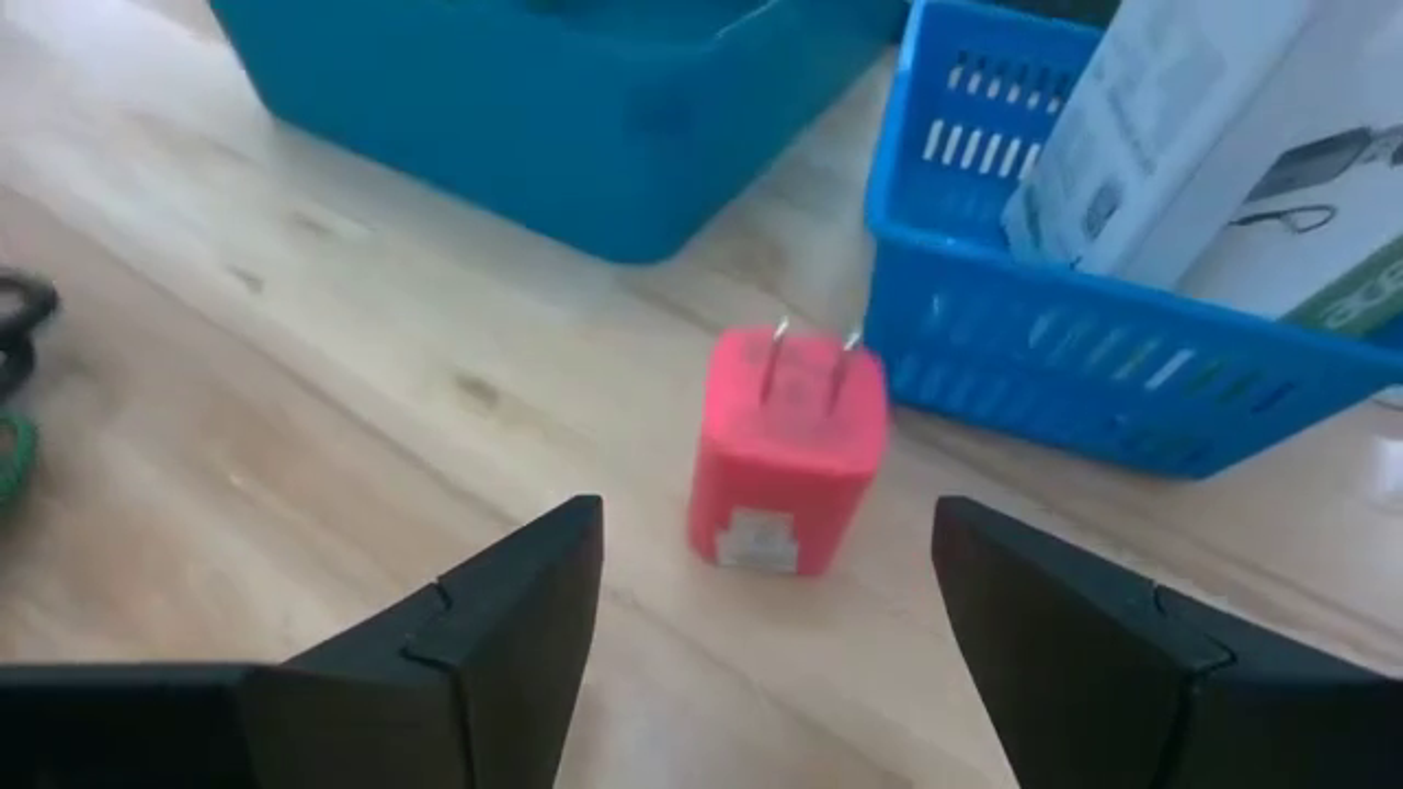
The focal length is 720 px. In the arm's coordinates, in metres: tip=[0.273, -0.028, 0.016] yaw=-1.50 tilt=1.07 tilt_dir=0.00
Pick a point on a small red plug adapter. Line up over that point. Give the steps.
Small red plug adapter: pixel (792, 448)
Spot straight below the gripper: (731, 636)
Gap right in the picture ≈ 0.005 m
Gap up in the picture ≈ 0.020 m
Picture right, in the arm's axes = (cos(yaw), sin(yaw)) = (cos(-1.50), sin(-1.50)) = (0.071, -0.997)
Picture up, in the arm's axes = (-sin(yaw), cos(yaw)) = (0.997, 0.071)
Move = gap right * picture right + gap up * picture up = 0.005 * (0.071, -0.997) + 0.020 * (0.997, 0.071) = (0.020, -0.004) m
Target = tip + move = (0.273, -0.028) + (0.020, -0.004) = (0.293, -0.032) m
Distance to move = sqrt(0.020^2 + (-0.004)^2) = 0.02040 m
Lined up to begin with (within 0.02 m)? 0.02040 >= 0.02, so no
